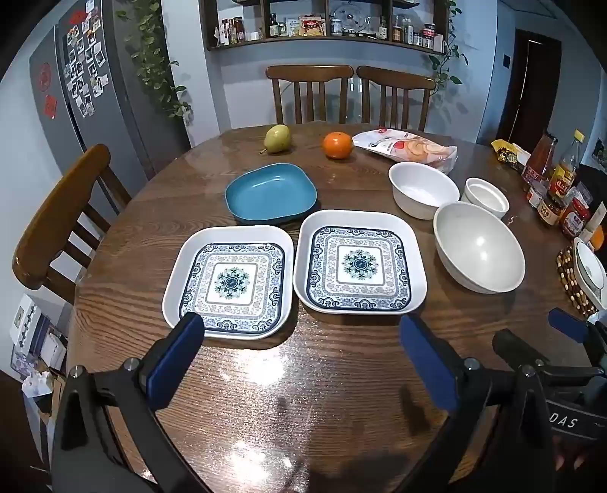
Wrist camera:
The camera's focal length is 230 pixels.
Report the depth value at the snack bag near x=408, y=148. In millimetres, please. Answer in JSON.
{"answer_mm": 391}

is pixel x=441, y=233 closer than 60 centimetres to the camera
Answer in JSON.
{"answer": true}

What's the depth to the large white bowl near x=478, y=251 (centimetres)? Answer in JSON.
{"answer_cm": 26.3}

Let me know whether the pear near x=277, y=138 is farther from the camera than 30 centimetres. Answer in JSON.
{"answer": true}

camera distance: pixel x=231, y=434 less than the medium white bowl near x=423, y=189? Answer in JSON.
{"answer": true}

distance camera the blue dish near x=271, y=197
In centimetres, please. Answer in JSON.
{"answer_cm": 35.7}

